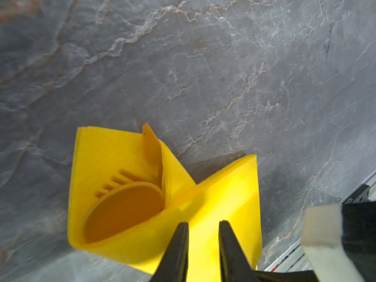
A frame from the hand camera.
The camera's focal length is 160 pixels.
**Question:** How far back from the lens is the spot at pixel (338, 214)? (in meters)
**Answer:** Looks like 0.084 m.

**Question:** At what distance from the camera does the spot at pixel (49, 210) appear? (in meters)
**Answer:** About 0.093 m from the camera.

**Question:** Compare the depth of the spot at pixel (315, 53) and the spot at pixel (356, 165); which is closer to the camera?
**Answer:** That's the spot at pixel (315, 53).

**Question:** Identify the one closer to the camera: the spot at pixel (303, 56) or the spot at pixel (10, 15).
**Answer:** The spot at pixel (10, 15) is nearer the lens.

